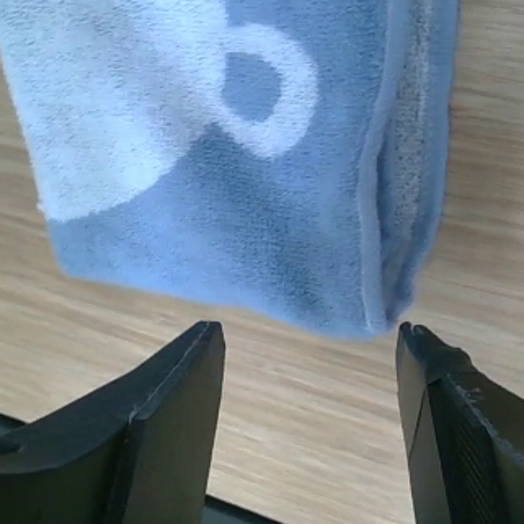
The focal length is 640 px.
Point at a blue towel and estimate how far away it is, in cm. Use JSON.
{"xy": [227, 48], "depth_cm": 17.8}
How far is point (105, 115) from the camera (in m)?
0.19
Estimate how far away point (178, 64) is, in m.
0.18
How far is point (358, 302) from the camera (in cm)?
18.1
